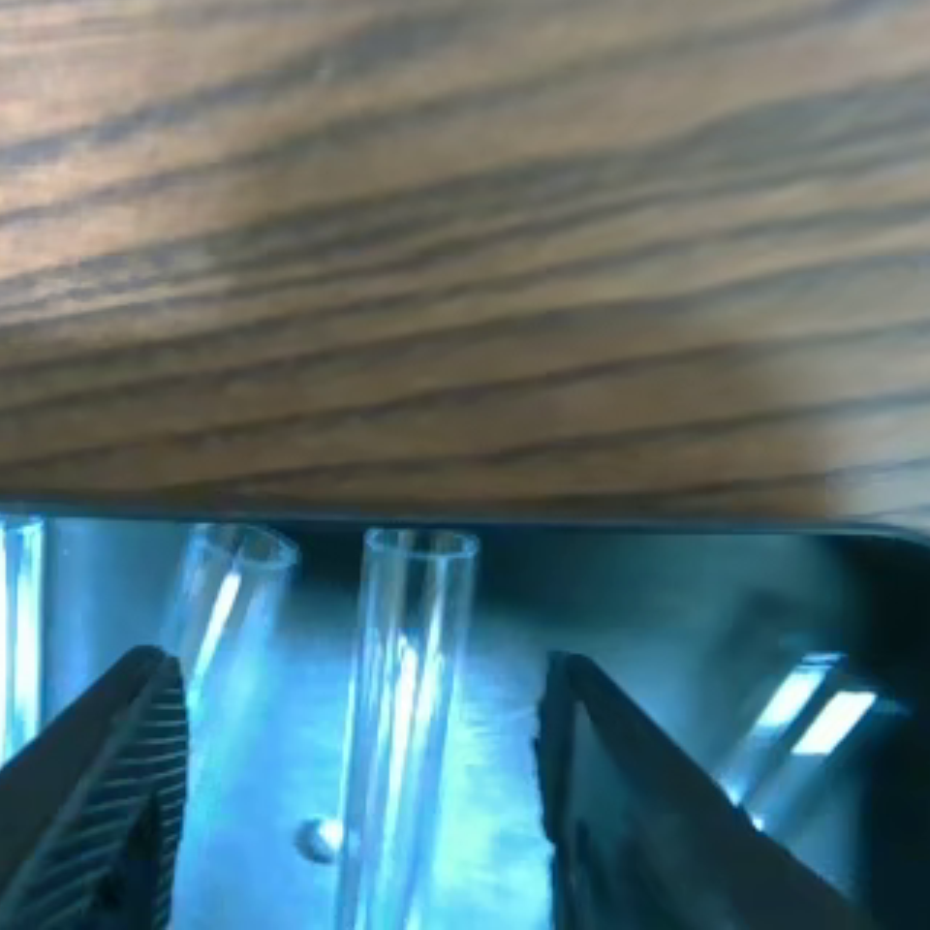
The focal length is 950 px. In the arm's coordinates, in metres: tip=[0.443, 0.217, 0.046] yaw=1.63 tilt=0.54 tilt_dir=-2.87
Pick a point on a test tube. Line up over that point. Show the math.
Test tube: at (422, 562)
Going straight down, the gripper lands at: (433, 577)
Gap right in the picture ≈ -0.002 m
Gap up in the picture ≈ 0.002 m
Picture right, in the arm's axes = (cos(yaw), sin(yaw)) = (cos(1.63), sin(1.63)) = (-0.059, 0.998)
Picture up, in the arm's axes = (-sin(yaw), cos(yaw)) = (-0.998, -0.059)
Move = gap right * picture right + gap up * picture up = -0.002 * (-0.059, 0.998) + 0.002 * (-0.998, -0.059) = (-0.002, -0.002) m
Goal = tip + move = (0.443, 0.217) + (-0.002, -0.002) = (0.441, 0.215) m
Distance to move = sqrt((-0.002)^2 + (-0.002)^2) = 0.003 m
Lined up before the move (within 0.02 m)? 0.003 < 0.02, so yes
